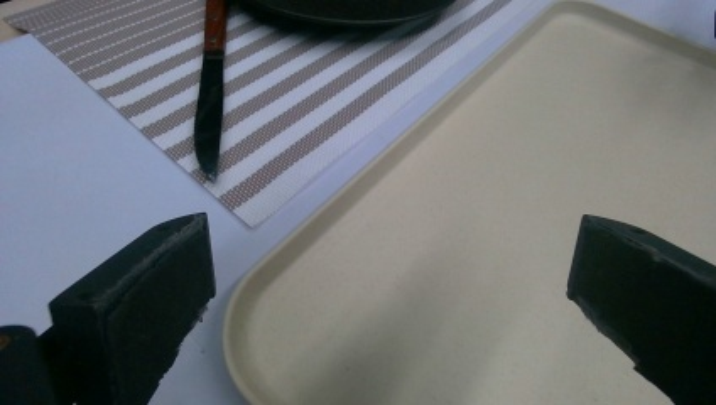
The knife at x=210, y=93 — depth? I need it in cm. The knife at x=210, y=93 sits 21.4 cm from the camera.
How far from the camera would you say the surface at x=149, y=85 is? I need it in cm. The distance from the camera to the surface at x=149, y=85 is 22.5 cm.
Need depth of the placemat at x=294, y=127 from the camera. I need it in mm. The estimated depth of the placemat at x=294, y=127 from the camera is 214 mm.
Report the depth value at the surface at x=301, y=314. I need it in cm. The surface at x=301, y=314 has a depth from the camera of 15.2 cm.
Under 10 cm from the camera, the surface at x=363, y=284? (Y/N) N
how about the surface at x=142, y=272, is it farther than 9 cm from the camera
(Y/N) N
